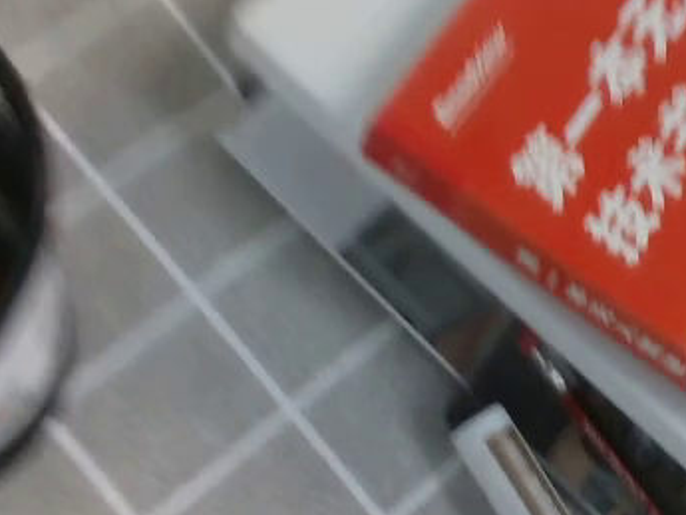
Input: At what distance from the camera does the point at column 78, row 76 appear?
Output: 341 mm
Input: How far back from the lens is the point at column 390, row 168?
Output: 299 mm
Input: Has the point at column 376, row 219 got more than 400 mm of space between it and the camera?
Output: No
Input: need distance the point at column 376, row 219 to the point at column 118, row 309
Output: 75 mm
Input: Tell me the distance from the viewpoint to the point at column 168, row 454.
Output: 316 mm
Input: distance camera the point at column 341, row 241
Output: 339 mm
Input: Report the depth value at the point at column 118, row 309.
Output: 325 mm
